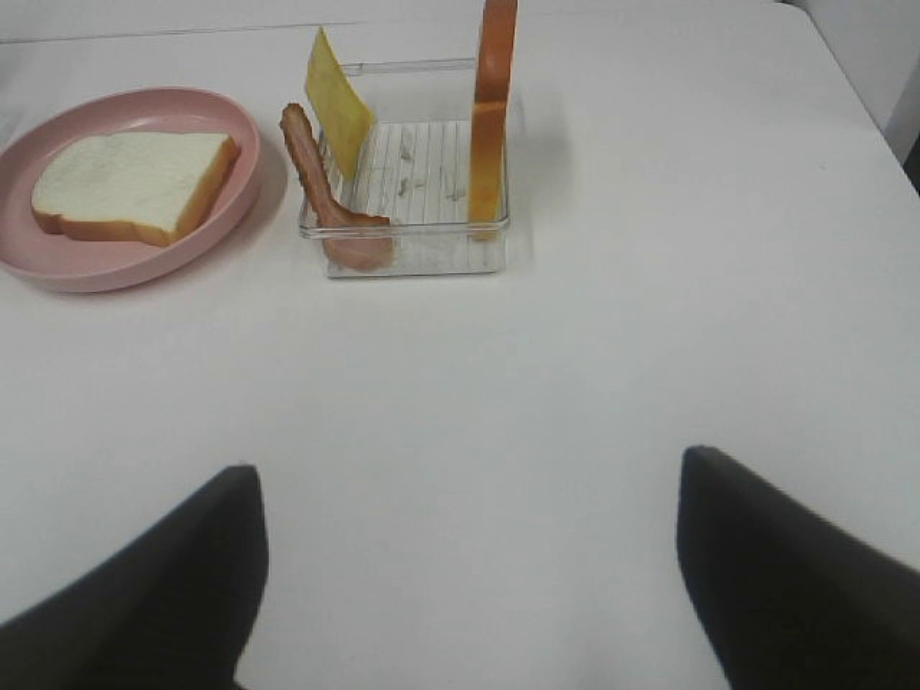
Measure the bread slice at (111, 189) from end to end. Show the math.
Physical span ≈ 13.1 cm
Opposite edges: (33, 189), (219, 189)
Apparent span = 219 - 33 = 186 px
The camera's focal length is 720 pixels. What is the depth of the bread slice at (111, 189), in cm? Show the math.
Depth = focal length · physical span / apparent span = 720 · 13.1 / 186 = 50.7 cm
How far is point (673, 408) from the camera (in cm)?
40.0
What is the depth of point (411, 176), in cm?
54.6
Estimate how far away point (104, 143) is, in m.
0.55
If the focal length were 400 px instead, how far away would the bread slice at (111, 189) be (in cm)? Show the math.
Depth = focal length · physical span / apparent span = 400 · 13.1 / 186 = 28.2 cm
